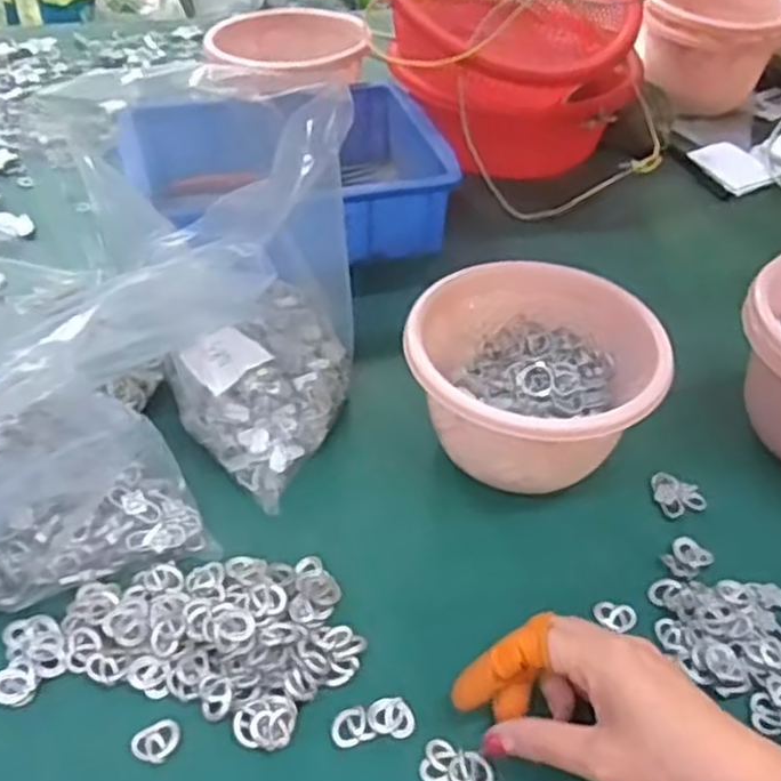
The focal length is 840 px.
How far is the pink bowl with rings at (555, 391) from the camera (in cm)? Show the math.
Edges: (405, 361), (675, 361)
Physical span ≈ 16.5 cm
Apparent span = 675 − 405 = 270 px
Depth = focal length × physical span ÷ apparent span = 840 × 16.5 ÷ 270 = 51.3 cm
